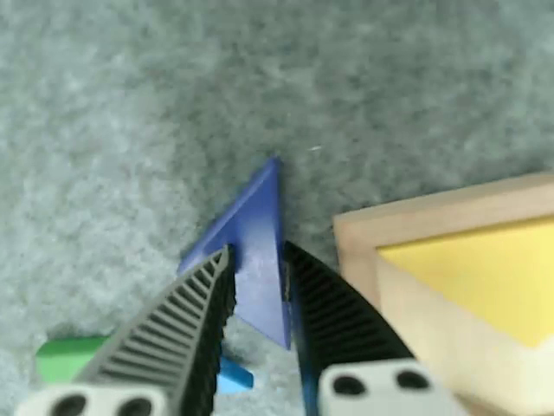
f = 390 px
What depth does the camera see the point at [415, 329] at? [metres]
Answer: 0.13 m
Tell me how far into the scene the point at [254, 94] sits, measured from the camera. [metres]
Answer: 0.11 m
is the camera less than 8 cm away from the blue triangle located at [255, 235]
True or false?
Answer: false
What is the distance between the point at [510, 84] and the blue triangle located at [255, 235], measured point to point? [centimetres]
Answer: 8 cm
